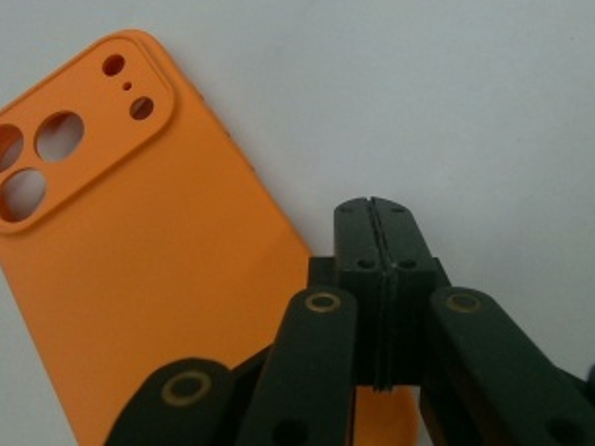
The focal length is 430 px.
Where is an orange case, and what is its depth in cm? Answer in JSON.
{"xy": [152, 252], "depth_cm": 11.7}
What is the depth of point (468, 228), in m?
0.115
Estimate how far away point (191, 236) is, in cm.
11.6
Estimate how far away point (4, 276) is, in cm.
12.3
